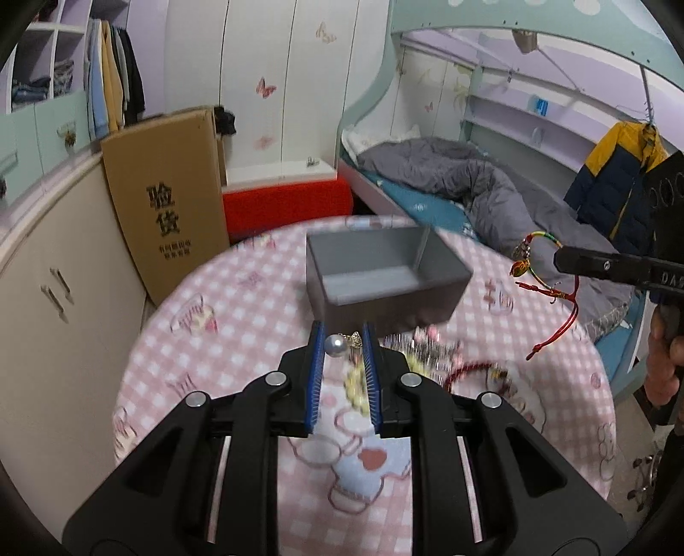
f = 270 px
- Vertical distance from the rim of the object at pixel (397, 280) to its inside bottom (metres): 0.061
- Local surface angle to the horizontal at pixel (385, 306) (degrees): 90
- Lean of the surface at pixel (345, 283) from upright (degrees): 88
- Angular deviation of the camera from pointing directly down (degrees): 48
